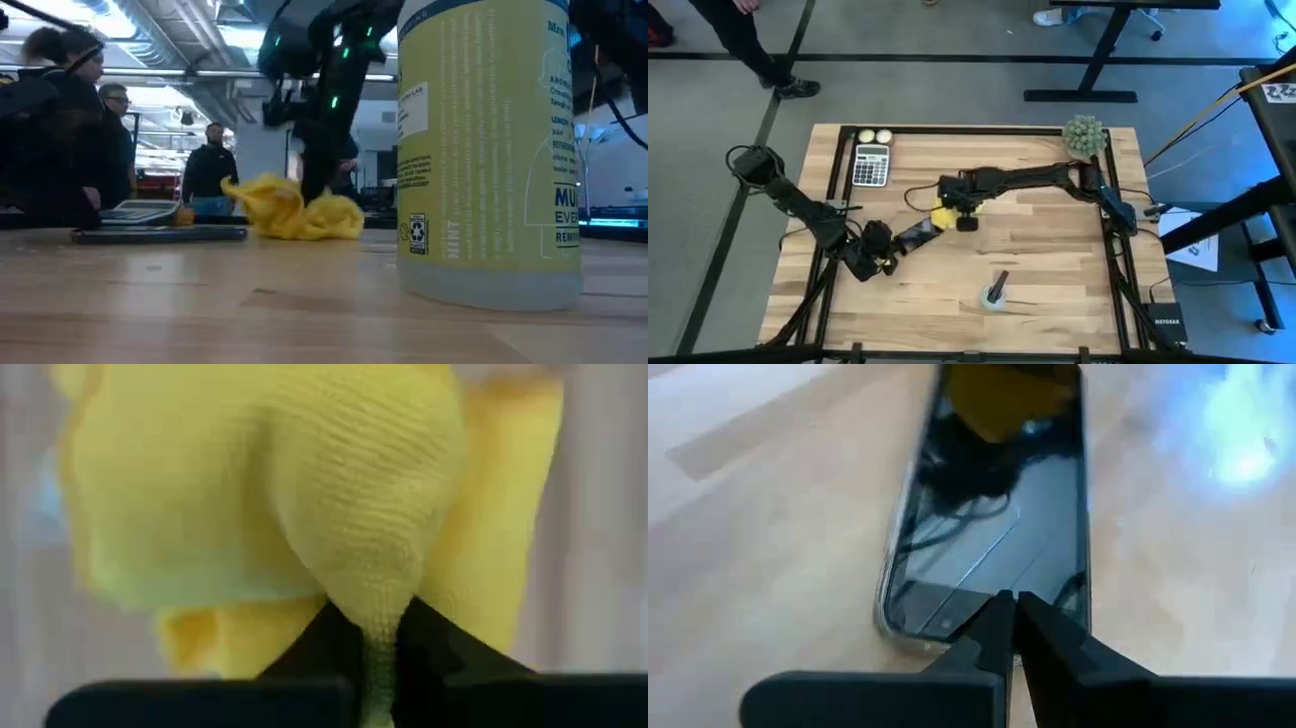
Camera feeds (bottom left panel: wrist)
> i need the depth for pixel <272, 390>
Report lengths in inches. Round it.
3
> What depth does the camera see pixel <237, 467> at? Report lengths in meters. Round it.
0.08
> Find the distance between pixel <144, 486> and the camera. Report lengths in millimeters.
84
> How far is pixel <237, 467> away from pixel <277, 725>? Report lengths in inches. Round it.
2
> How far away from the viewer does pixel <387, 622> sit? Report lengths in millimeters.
78
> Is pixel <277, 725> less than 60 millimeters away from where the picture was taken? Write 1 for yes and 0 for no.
1
